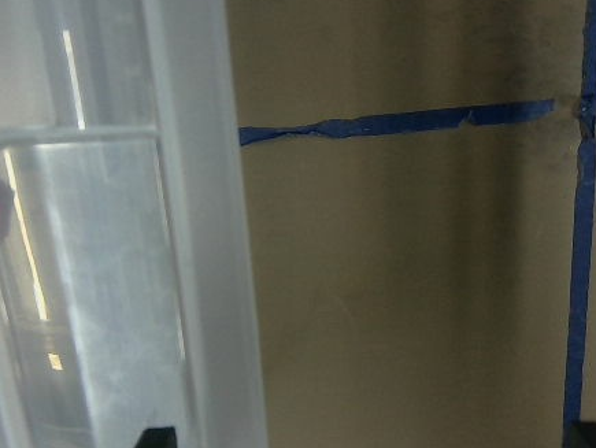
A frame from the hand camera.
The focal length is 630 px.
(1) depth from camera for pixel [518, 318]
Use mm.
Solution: I'd say 342 mm.
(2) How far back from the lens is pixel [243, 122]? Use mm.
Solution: Roughly 307 mm.
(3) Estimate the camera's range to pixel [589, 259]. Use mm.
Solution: It's roughly 331 mm from the lens.
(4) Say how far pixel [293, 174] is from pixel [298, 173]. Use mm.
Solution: The distance is about 2 mm.
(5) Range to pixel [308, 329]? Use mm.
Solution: It's about 345 mm away.
